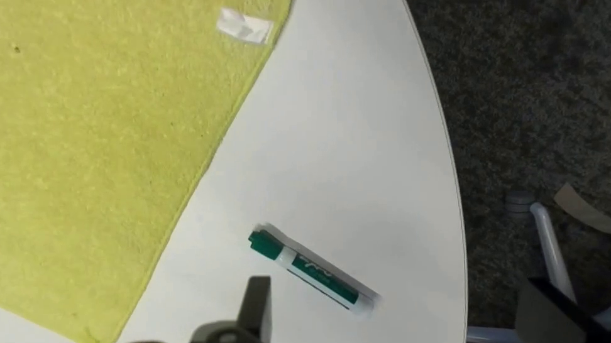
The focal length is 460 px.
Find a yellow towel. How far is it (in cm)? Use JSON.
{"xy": [76, 95], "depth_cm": 35.6}
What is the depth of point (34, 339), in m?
0.433
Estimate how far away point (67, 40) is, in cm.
34.4
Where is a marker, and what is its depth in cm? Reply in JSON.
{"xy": [266, 244], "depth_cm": 37.5}
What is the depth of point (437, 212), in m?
0.375
